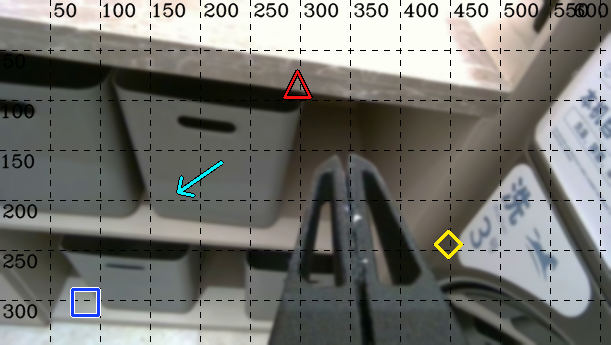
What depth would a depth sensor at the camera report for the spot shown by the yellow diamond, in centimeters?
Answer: 51.5 centimeters
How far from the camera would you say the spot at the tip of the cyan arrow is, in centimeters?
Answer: 66.0 centimeters
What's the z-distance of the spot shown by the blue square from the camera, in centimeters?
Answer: 99.7 centimeters
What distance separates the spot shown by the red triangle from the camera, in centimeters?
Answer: 40.3 centimeters
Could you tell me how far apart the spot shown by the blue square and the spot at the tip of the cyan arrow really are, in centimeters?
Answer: 57.8 centimeters
